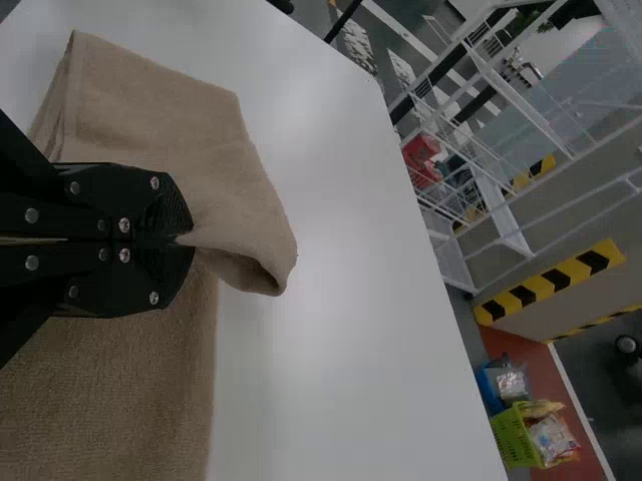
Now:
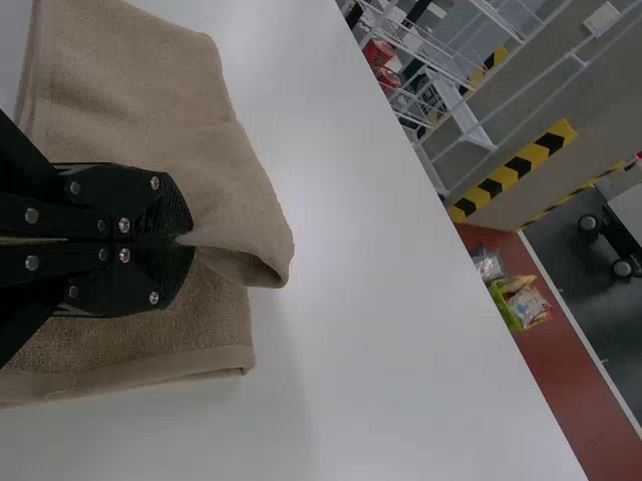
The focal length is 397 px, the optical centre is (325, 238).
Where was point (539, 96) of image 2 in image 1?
[585, 212]
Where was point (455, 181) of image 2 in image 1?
[485, 282]
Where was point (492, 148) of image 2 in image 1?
[528, 256]
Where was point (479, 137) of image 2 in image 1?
[517, 243]
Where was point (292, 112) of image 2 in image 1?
[314, 234]
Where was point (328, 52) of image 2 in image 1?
[368, 162]
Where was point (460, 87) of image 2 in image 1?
[502, 190]
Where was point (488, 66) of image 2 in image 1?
[533, 173]
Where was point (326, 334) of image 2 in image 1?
out of view
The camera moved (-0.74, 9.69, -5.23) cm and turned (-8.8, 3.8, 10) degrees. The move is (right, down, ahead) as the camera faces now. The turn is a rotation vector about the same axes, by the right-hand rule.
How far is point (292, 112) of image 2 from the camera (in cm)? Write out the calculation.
Match in image 1: (314, 234)
Lens distortion: small
Without the rotation = (314, 234) rotated by (8.8, -3.8, -10) degrees = (281, 177)
Disparity in y = 177 - 112 = 65 px
Pixels from centre = 177 - 238 = -61 px
Depth = (focal length * move down - pixels from centre * move ahead) / disparity = (397 * 9.69 - (-61) * (-5.23)) / 65 = (3846.93 - 319.03) / 65 = 3527.9 / 65 = 54.3 cm
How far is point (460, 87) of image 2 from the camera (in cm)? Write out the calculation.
Match in image 1: (502, 190)
Lens distortion: small
Without the rotation = (502, 190) rotated by (8.8, -3.8, -10) degrees = (461, 100)
Disparity in y = 100 - 87 = 13 px
Pixels from centre = 100 - 238 = -138 px
Depth = (focal length * move down - pixels from centre * move ahead) / disparity = (397 * 9.69 - (-138) * (-5.23)) / 13 = (3846.93 - 721.74) / 13 = 3125.19 / 13 = 240.4 cm
